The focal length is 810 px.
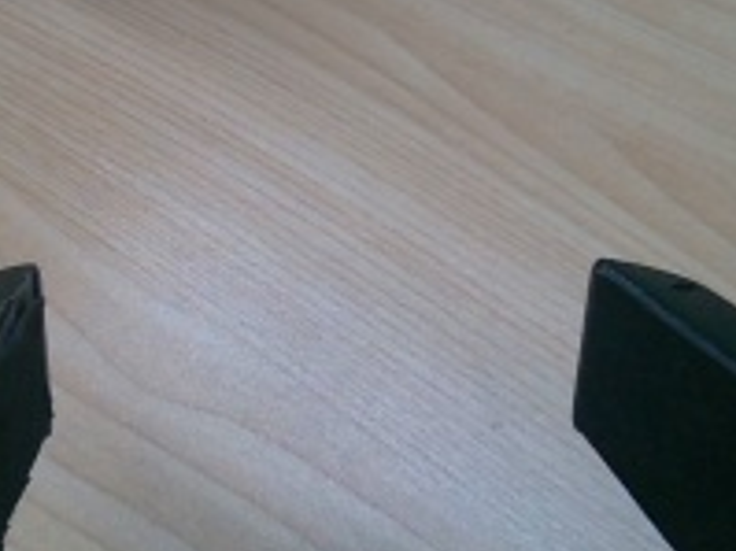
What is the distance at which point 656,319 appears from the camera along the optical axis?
0.291ft

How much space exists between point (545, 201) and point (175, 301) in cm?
8.4

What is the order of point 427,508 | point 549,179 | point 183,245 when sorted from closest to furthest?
point 427,508
point 183,245
point 549,179

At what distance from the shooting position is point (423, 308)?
0.16 metres

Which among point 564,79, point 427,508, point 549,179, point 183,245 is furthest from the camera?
point 564,79

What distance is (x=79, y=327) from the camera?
0.489 ft

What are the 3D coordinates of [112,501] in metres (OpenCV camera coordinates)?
(-0.043, 0.038, 0.131)

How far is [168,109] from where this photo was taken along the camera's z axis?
0.607 feet

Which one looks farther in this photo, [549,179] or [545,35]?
[545,35]

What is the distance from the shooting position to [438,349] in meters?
0.16

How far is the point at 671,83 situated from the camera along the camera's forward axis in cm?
21.1

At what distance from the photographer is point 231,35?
202 millimetres

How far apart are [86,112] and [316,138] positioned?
54mm

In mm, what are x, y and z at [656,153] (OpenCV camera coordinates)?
(65, -28, 196)

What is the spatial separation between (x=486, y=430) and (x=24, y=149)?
0.12 meters

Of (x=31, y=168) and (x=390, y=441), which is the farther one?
(x=31, y=168)

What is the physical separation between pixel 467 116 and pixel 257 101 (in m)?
0.05

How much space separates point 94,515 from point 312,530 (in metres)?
0.04

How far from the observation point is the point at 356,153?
18.4 centimetres

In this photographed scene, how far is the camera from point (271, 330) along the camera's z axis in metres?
0.15

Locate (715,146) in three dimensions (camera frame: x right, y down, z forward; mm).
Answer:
(79, -30, 200)

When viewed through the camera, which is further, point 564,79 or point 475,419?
point 564,79

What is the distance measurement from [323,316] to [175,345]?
2.9 cm
